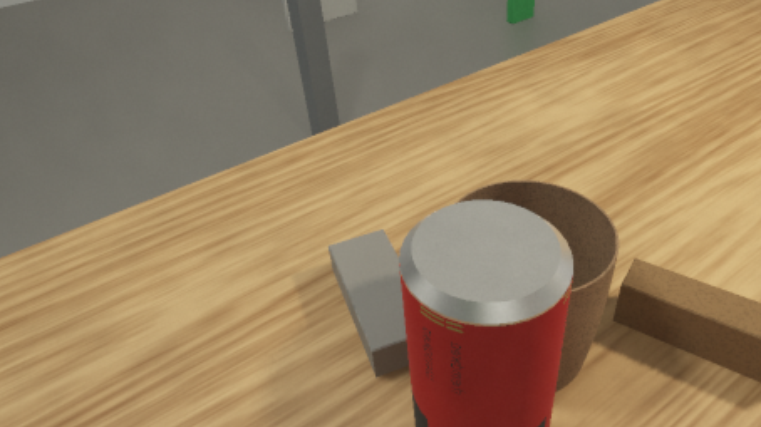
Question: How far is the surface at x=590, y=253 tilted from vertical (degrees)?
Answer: About 2°

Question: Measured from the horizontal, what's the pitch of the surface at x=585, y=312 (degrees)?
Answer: About 88°

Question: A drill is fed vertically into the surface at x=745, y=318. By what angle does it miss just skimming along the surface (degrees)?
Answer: About 90°

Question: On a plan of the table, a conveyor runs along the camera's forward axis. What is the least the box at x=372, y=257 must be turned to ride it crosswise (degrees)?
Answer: About 71°

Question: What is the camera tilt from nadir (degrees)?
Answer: About 51°

